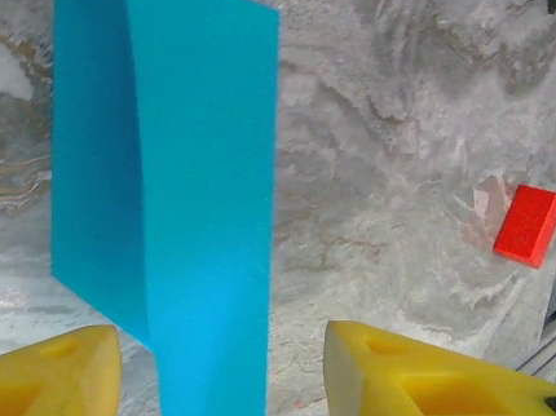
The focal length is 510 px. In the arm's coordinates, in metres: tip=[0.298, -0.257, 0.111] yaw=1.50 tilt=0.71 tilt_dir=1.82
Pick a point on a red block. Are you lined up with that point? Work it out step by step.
Red block: pixel (530, 226)
Going straight down, the gripper lands at: (32, 213)
Gap right in the image ~ 0.389 m
Gap up in the image ~ -0.097 m
Image right, in the arm's axes = (cos(yaw), sin(yaw)) = (cos(1.50), sin(1.50)) = (0.071, 0.997)
Image up, in the arm's axes = (-sin(yaw), cos(yaw)) = (-0.997, 0.071)
Move = gap right * image right + gap up * image up = 0.389 * (0.071, 0.997) + (-0.097) * (-0.997, 0.071) = (0.124, 0.381) m
New position = tip + move = (0.298, -0.257) + (0.124, 0.381) = (0.422, 0.124) m
Distance to move = sqrt(0.124**2 + 0.381**2) = 0.401 m
Lined up (within 0.02 m)? 0.401 >= 0.02, so no
